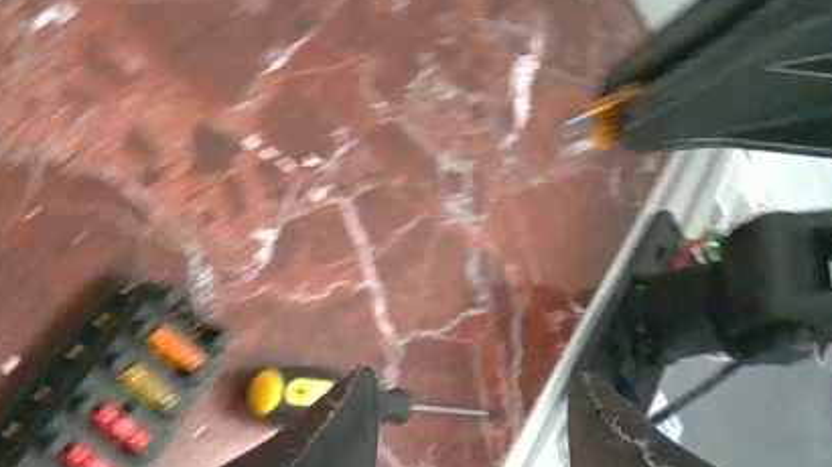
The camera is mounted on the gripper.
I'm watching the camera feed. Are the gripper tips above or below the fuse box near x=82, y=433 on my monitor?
above
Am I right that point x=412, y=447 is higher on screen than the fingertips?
no
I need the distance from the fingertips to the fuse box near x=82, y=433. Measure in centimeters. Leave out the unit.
16.0
